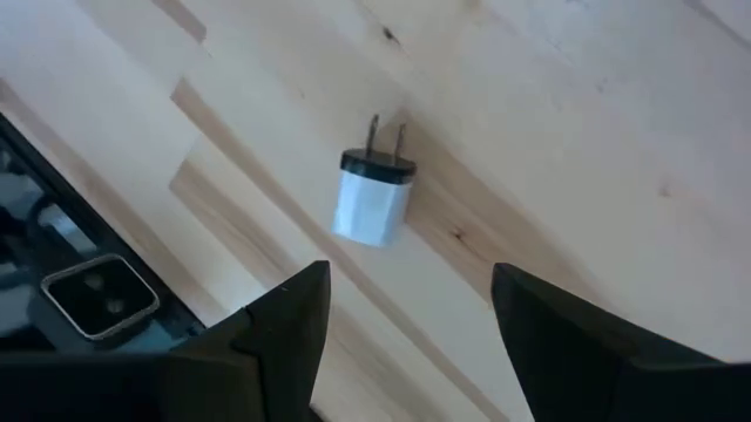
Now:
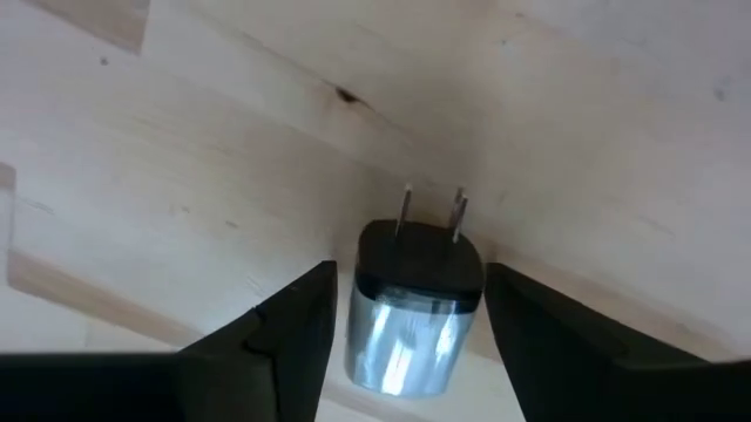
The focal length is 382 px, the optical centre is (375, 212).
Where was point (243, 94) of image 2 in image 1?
[334, 18]
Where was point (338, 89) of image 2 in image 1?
[385, 29]
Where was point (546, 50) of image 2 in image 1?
[500, 33]
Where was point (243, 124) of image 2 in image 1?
[328, 35]
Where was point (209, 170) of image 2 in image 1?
[301, 57]
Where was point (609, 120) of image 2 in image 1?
[530, 85]
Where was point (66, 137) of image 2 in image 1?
[237, 19]
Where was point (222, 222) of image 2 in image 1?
[296, 91]
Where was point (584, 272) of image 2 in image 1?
[499, 190]
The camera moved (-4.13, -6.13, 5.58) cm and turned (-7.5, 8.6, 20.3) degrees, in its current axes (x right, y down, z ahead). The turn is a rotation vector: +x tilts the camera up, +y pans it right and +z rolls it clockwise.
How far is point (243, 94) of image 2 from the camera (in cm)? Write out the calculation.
Match in image 1: (334, 18)
Lens distortion: small
With the camera's turn undone = (334, 18) rotated by (7.5, -8.6, -20.3) degrees = (187, -18)
Shift in y = -18 - 94 = -112 px
Pixels from centre = -18 - 212 = -230 px
Depth = (focal length * move down - pixels from centre * move ahead) / shift = (382 * (-6.13) - (-230) * 5.58) / (-112) = (-2341.66 - (-1283.4)) / (-112) = -1058.26 / (-112) = 9.4 cm
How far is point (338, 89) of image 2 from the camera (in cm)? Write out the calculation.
Match in image 1: (385, 29)
Lens distortion: small
With the camera's turn undone = (385, 29) rotated by (7.5, -8.6, -20.3) degrees = (247, -21)
Shift in y = -21 - 89 = -110 px
Pixels from centre = -21 - 212 = -233 px
Depth = (focal length * move down - pixels from centre * move ahead) / shift = (382 * (-6.13) - (-233) * 5.58) / (-110) = (-2341.66 - (-1300.14)) / (-110) = -1041.52 / (-110) = 9.5 cm
